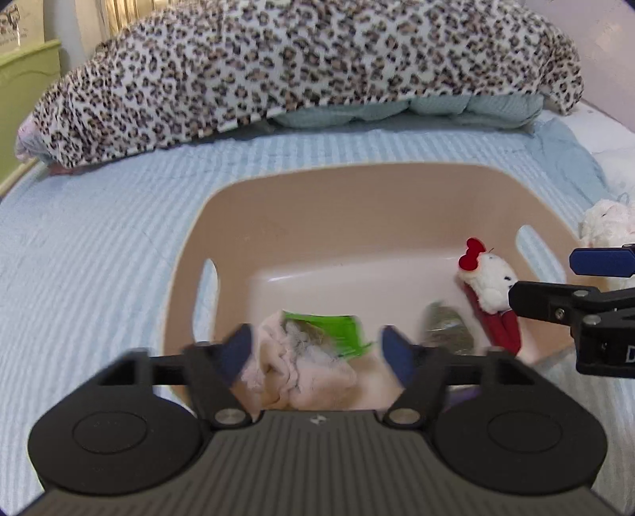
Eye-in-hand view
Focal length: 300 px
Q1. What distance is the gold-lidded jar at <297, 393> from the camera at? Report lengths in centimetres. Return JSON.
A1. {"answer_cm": null}

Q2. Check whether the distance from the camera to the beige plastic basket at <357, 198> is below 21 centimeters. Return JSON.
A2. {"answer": false}

